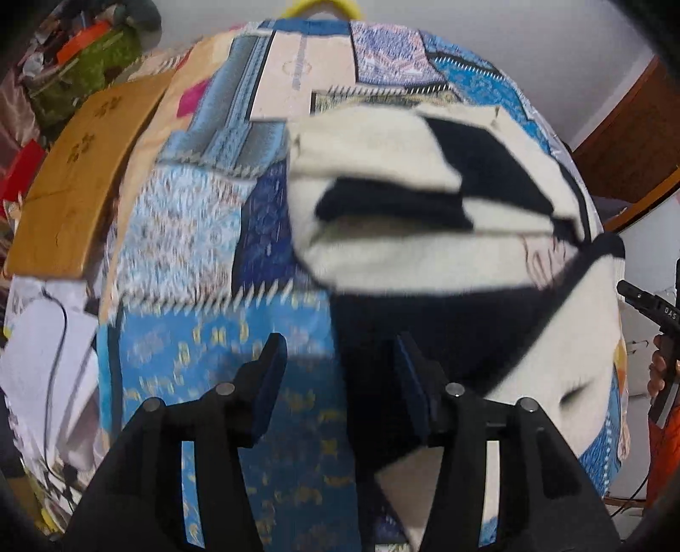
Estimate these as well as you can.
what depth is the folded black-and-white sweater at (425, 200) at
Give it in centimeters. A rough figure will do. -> 16
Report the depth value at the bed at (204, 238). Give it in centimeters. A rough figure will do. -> 21
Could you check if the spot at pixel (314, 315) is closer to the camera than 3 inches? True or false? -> false
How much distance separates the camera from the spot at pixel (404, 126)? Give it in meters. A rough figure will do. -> 0.18
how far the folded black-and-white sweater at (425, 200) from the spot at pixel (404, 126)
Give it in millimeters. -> 74
